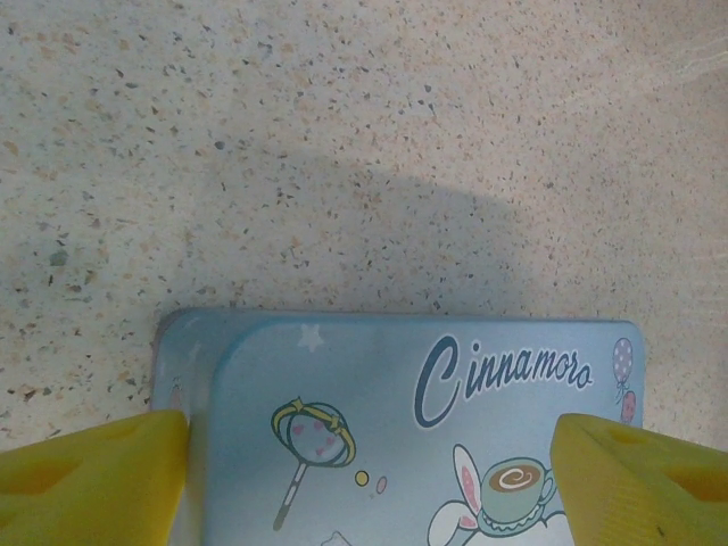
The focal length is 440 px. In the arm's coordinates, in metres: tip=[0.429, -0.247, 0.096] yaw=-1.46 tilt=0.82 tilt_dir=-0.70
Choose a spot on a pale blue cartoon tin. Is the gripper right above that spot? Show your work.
Pale blue cartoon tin: pixel (347, 429)
Where the gripper would land: (354, 428)
Gap right in the picture ≈ -0.001 m
Gap up in the picture ≈ 0.000 m
Picture right, in the arm's axes = (cos(yaw), sin(yaw)) = (cos(-1.46), sin(-1.46)) = (0.111, -0.994)
Picture up, in the arm's axes = (-sin(yaw), cos(yaw)) = (0.994, 0.111)
Move = gap right · picture right + gap up · picture up = -0.001 · (0.111, -0.994) + 0.000 · (0.994, 0.111) = (0.000, 0.001) m
New position = tip + move = (0.429, -0.247) + (0.000, 0.001) = (0.429, -0.246) m
Length of the move = √(0.000² + 0.001²) = 0.001 m
Lined up (within 0.02 m)? 0.001 < 0.02, so yes
